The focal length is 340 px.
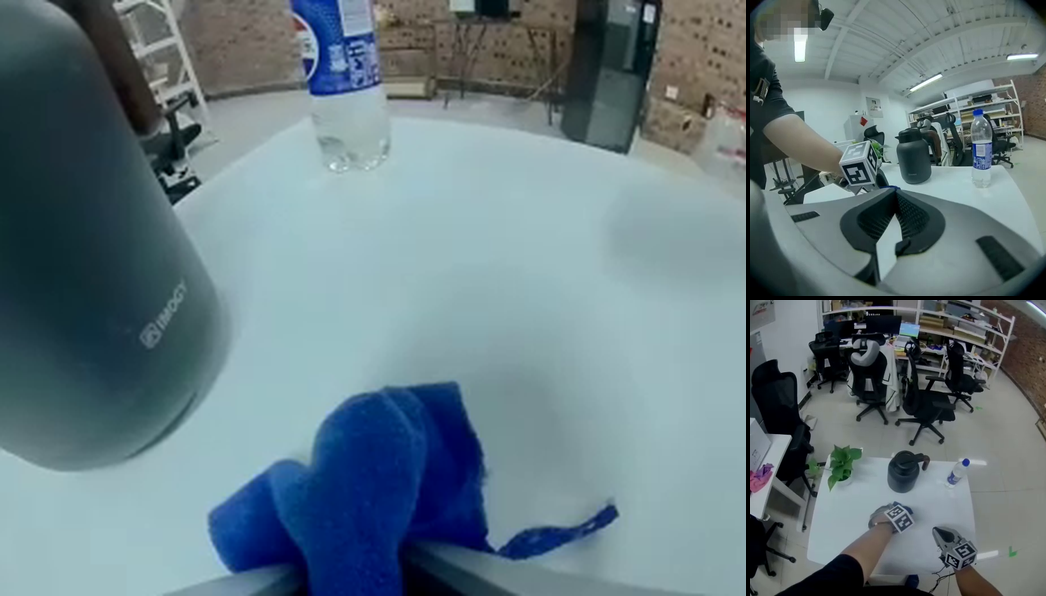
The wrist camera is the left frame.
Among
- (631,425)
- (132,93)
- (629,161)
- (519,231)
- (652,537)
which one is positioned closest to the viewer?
(652,537)

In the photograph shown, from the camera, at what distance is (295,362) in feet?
0.507

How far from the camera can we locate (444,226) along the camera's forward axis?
222 millimetres

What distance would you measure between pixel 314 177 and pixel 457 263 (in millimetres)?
162

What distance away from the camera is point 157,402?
0.116 meters

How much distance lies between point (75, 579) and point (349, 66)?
34.2cm

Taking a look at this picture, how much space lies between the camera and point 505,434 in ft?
0.397

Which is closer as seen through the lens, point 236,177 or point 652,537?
point 652,537

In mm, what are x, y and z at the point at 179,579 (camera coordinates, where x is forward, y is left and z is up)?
(86, 71, -100)

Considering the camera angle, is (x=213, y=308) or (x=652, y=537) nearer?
(x=652, y=537)

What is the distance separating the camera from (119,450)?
110 mm

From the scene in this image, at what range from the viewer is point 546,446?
11.6cm

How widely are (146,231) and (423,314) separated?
0.411ft

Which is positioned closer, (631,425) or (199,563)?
(199,563)

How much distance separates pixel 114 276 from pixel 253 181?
234mm

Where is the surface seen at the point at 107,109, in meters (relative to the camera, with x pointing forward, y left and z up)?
(0.092, 0.084, 0.067)

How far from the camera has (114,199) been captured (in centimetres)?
9.4

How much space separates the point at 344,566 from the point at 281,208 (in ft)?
0.796

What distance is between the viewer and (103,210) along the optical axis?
0.295 ft

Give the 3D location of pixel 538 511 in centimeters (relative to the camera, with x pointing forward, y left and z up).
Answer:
(9.9, -6.1, -7.2)

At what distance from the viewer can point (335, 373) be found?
148 mm

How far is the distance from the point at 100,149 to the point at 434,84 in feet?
12.546

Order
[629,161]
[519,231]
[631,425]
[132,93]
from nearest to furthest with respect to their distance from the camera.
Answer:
1. [631,425]
2. [132,93]
3. [519,231]
4. [629,161]
